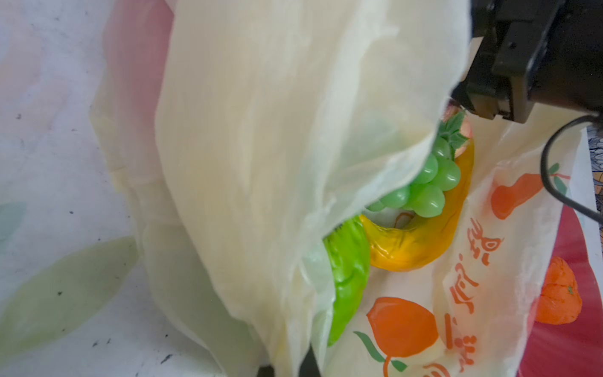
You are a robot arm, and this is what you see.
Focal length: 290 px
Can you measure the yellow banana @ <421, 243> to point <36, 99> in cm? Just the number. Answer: 21.9
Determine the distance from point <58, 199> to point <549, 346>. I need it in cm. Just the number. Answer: 48.3
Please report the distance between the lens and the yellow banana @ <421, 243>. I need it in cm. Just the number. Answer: 19.9
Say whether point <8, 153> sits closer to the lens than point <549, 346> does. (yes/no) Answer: Yes
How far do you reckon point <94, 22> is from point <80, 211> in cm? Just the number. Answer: 8.1
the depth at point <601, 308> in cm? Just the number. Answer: 35.7
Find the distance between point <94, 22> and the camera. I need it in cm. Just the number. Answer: 12.5
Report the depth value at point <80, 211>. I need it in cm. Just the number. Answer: 11.6
